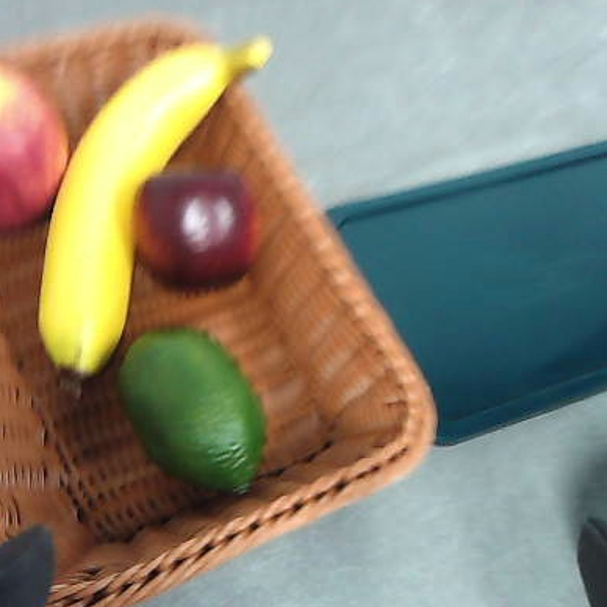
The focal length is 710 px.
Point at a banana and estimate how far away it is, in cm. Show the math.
Position in the image: (114, 191)
Opposite edges: (44, 344), (203, 42)
Apparent size = √((203 - 44)² + (344 - 42)²) = 341 px
True size ≈ 18.2 cm
Distance = focal length · true size / apparent size = 710 · 18.2 / 341 = 37.9 cm
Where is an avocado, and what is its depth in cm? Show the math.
Position in the image: (193, 407)
Opposite edges: (144, 335), (246, 488)
Apparent size = √((246 - 144)² + (488 - 335)²) = 184 px
True size ≈ 8.4 cm
Distance = focal length · true size / apparent size = 710 · 8.4 / 184 = 32.4 cm
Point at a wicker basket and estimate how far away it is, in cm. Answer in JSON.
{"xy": [355, 362], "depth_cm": 34.5}
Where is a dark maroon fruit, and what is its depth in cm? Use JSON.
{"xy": [196, 229], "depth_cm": 34.2}
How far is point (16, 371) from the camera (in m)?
0.351
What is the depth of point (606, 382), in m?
0.416
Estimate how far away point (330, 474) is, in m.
0.302
